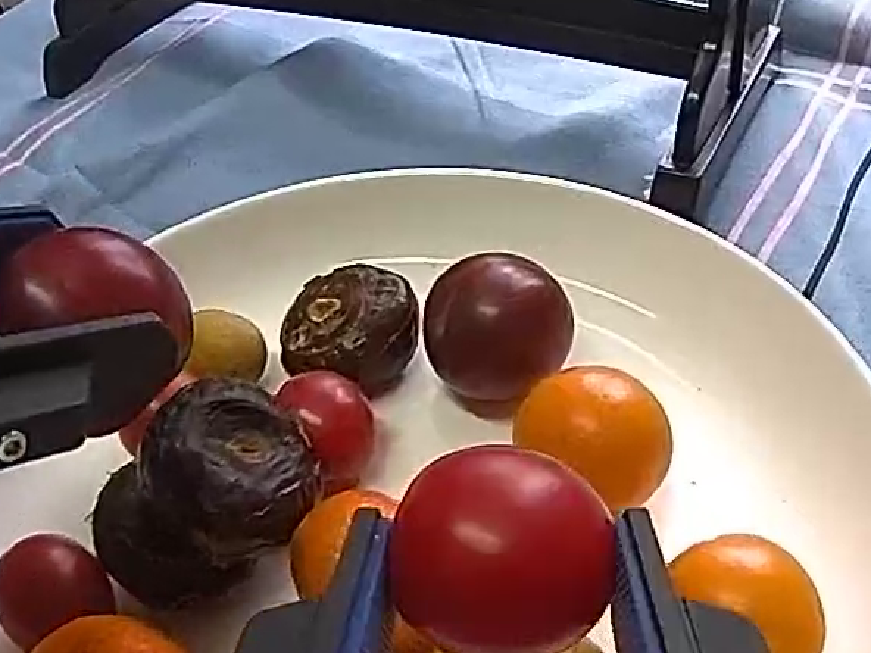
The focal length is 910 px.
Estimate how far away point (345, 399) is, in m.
0.230
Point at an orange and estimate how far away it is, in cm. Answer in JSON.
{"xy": [739, 569], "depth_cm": 17.9}
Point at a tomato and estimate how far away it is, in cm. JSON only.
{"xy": [502, 543], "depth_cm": 10.8}
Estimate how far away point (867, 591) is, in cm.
18.7
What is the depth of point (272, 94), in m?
0.397
